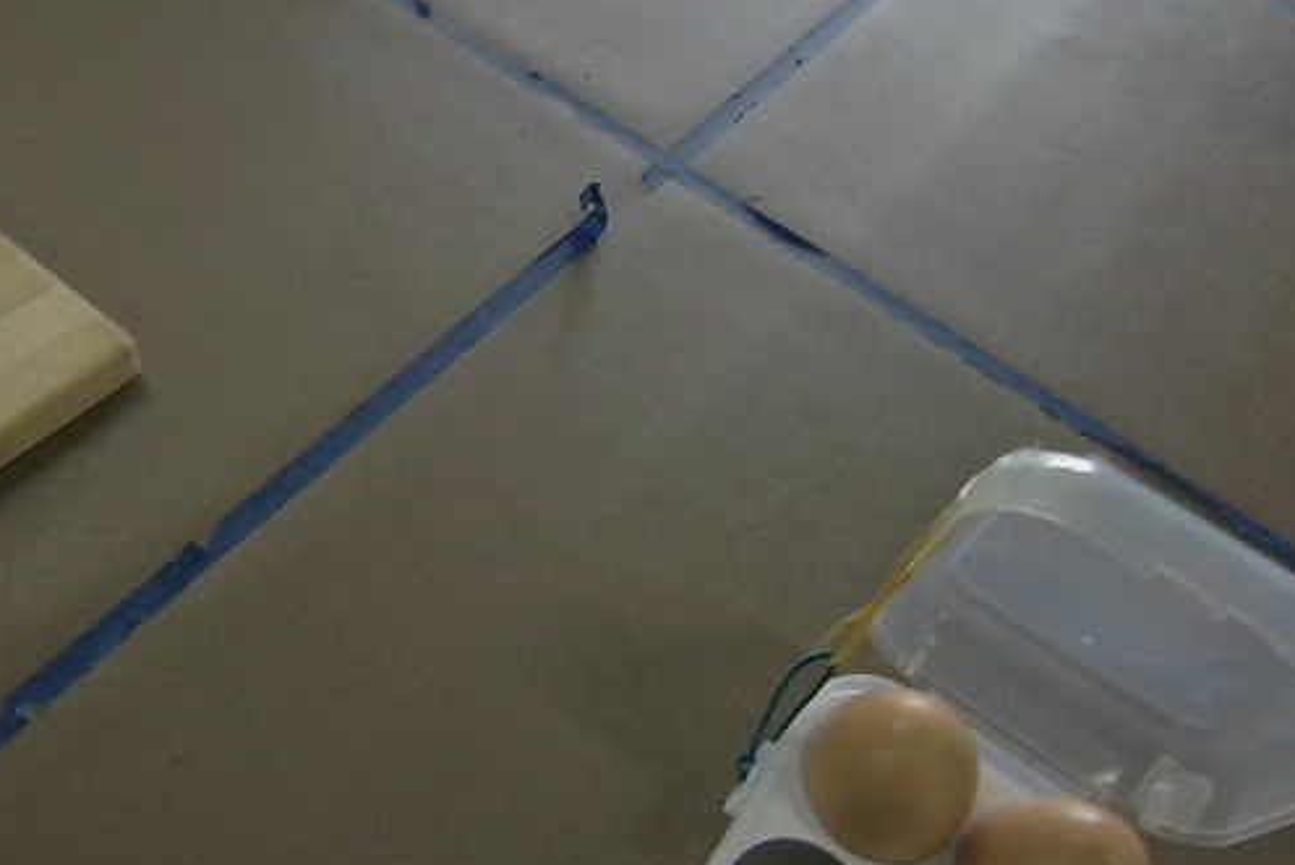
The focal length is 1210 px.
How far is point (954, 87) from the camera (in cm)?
51.4
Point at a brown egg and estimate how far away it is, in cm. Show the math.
Position in the image: (891, 769)
Edge pixels: (832, 835), (954, 713)
Apparent size = sqrt((954 - 832)^2 + (835 - 713)^2) = 173 px
True size: about 4.9 cm
Depth = focal length * true size / apparent size = 1210 * 4.9 / 173 = 34.3 cm
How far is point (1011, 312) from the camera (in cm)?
45.6
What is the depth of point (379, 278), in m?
0.423
